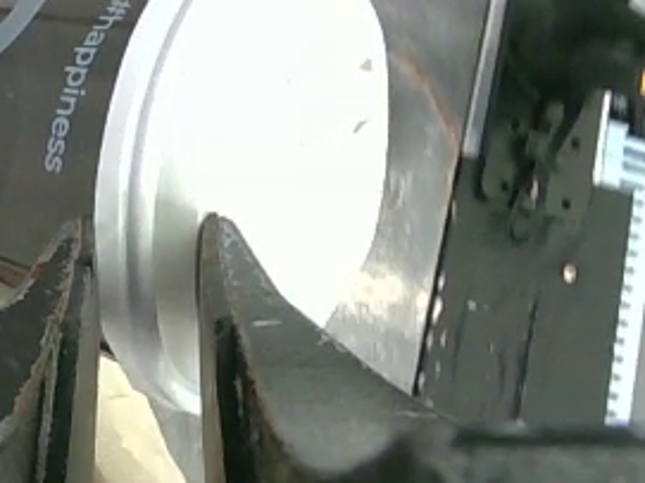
[request] I'm trying to figure out if the point at (x=427, y=353) or the cup near (x=10, y=113) is closer to the camera. Which? Reply in plain English.
[reply] Between the cup near (x=10, y=113) and the point at (x=427, y=353), the nearer to the camera turns out to be the cup near (x=10, y=113).
[request] Is the point at (x=527, y=53) further away from the camera than the point at (x=1, y=98)?
[reply] yes
[request] The point at (x=84, y=355) — depth? Reply in plain English.
[reply] The distance between the lens and the point at (x=84, y=355) is 0.090 metres.
[request] Distance of the point at (x=115, y=172) from the lens? Reply in plain English.
[reply] As far as I can tell, the point at (x=115, y=172) is 0.137 metres from the camera.
